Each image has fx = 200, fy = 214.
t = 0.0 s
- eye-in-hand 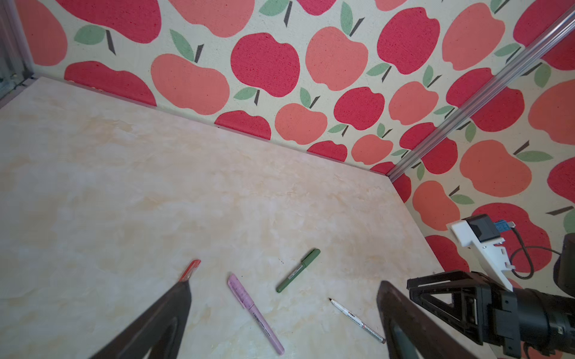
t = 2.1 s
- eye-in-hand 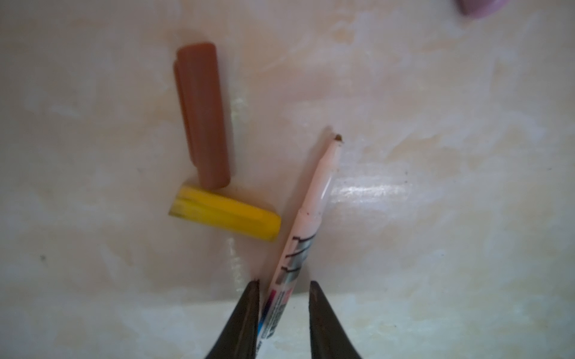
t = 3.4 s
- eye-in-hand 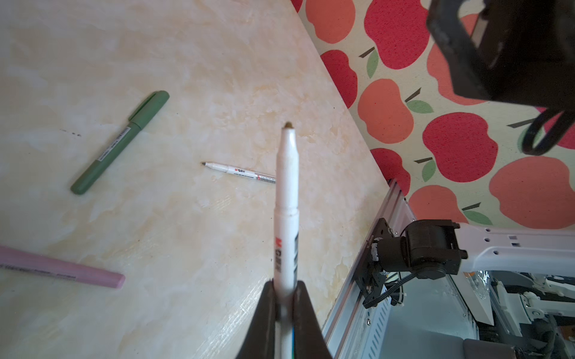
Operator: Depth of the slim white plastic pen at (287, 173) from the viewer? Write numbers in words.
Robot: Seven centimetres.
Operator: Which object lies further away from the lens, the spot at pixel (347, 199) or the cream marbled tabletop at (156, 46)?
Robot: The spot at pixel (347, 199).
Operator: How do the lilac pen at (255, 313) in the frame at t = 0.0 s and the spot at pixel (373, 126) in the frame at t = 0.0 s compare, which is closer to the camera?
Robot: The lilac pen at (255, 313) in the frame at t = 0.0 s.
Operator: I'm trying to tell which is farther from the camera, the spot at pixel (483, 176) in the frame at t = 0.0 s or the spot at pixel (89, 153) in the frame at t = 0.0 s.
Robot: The spot at pixel (483, 176) in the frame at t = 0.0 s.
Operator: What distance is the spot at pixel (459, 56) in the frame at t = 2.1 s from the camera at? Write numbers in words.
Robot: Seven centimetres.
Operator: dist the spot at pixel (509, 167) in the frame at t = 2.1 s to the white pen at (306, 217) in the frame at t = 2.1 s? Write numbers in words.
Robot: Nine centimetres.
